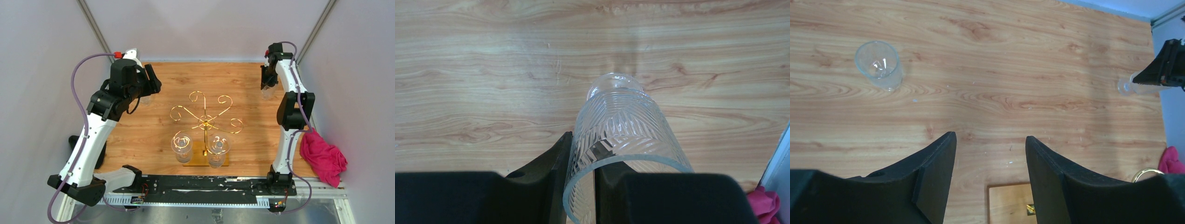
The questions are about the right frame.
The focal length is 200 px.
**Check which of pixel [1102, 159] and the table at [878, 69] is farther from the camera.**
pixel [1102, 159]

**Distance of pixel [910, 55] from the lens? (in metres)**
0.466 metres

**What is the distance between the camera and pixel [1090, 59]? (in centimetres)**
63.2 centimetres

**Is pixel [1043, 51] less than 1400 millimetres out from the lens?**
yes

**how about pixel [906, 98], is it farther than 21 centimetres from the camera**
yes

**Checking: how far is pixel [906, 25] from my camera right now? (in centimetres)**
47.3 centimetres

